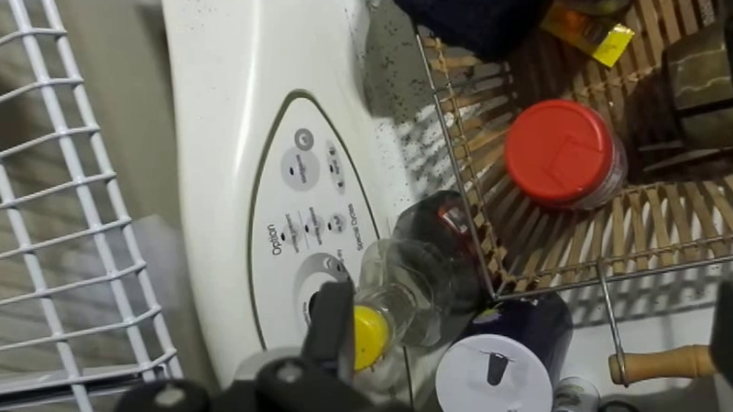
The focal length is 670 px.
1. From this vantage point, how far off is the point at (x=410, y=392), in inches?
About 23.9 inches.
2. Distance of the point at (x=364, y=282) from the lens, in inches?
About 17.3 inches.
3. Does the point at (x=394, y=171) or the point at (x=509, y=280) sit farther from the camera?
The point at (x=394, y=171) is the farther one.
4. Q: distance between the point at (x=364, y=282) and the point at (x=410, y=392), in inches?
The distance is about 8.2 inches.
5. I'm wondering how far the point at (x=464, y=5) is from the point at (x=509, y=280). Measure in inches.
My estimate is 8.1 inches.
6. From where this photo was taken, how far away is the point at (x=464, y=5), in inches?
Close to 19.3 inches.
